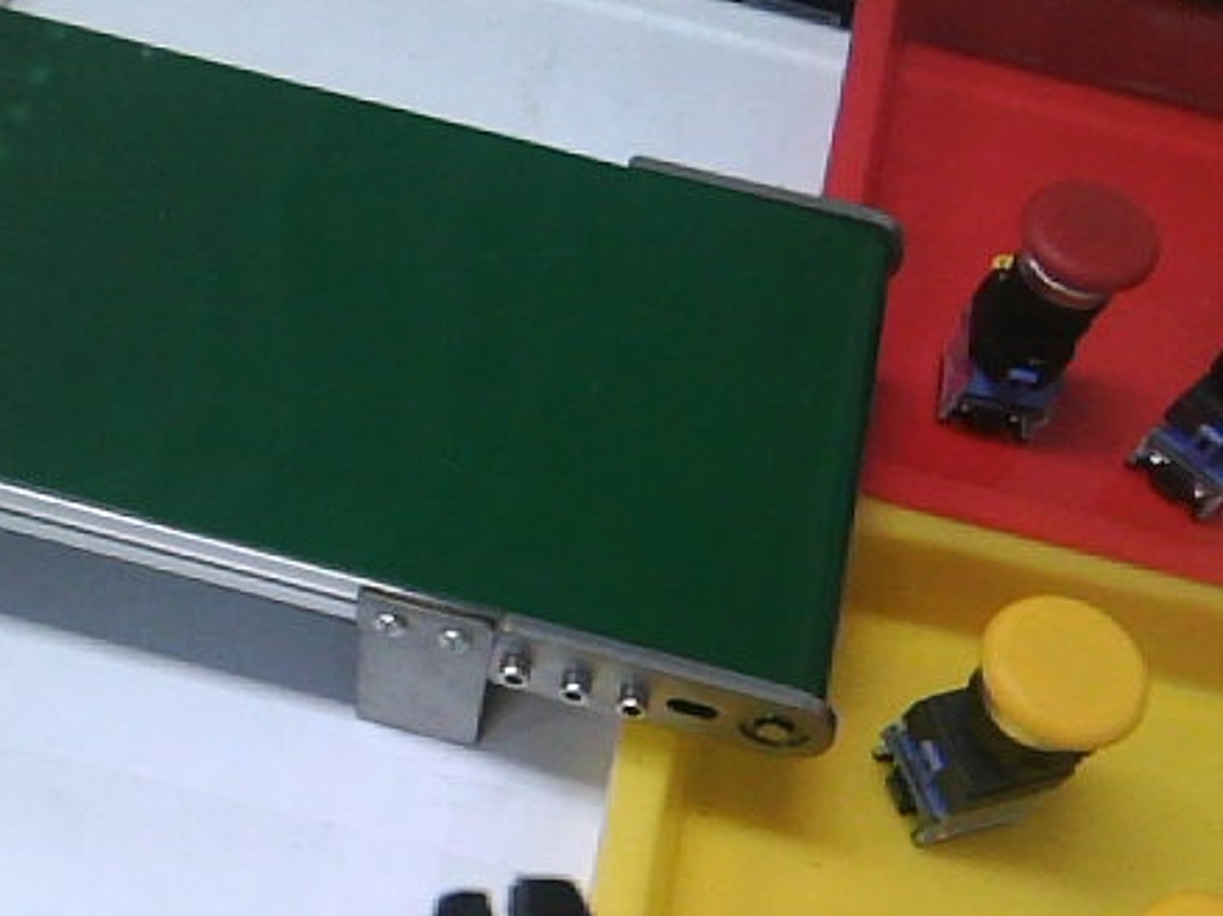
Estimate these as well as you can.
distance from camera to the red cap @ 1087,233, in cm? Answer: roughly 37.2 centimeters
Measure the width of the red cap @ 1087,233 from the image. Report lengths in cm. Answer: roughly 3.6 centimeters
